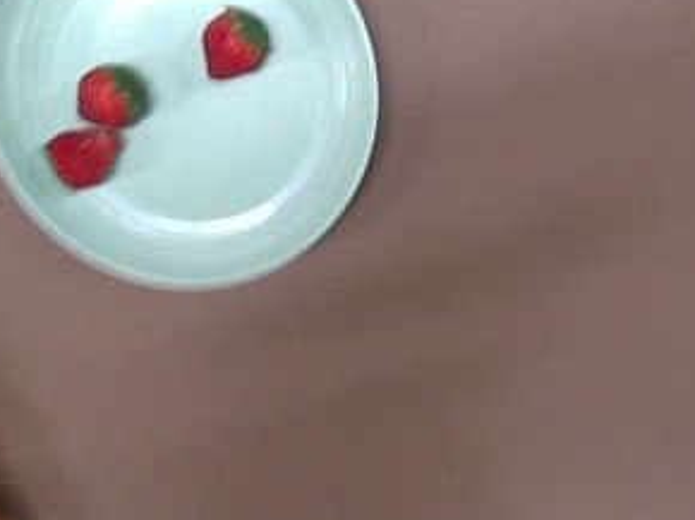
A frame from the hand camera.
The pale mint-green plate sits 49.1 centimetres from the camera.
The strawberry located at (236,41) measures 3.0 centimetres across.
